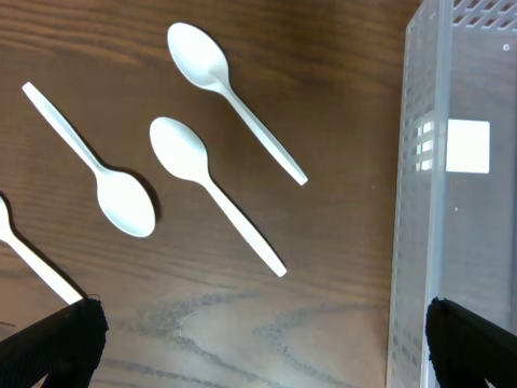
[request] Euclidean distance, fingertips → the white spoon located at <177, 143>? Measure in centimeters. Just the number.
[reply] 22.4
[request] Euclidean distance, fingertips → the white basket located at <500, 241>? Measure in centimeters. Just the number.
[reply] 28.8
